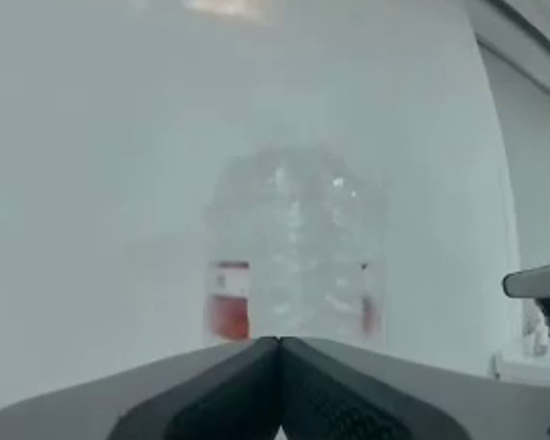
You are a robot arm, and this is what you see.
1. distance camera the bottle at pixel (289, 240)
[cm] A rough figure will do. Say it as you would aloud.
thirty-six centimetres
2. Given the spot at pixel (500, 175) and the spot at pixel (258, 47), return the one farther from the camera.
the spot at pixel (500, 175)
3. Say how far the spot at pixel (488, 140) is from the bottle at pixel (289, 240). [cm] A rough figure will do. Say it as you would aloud.
one hundred twelve centimetres
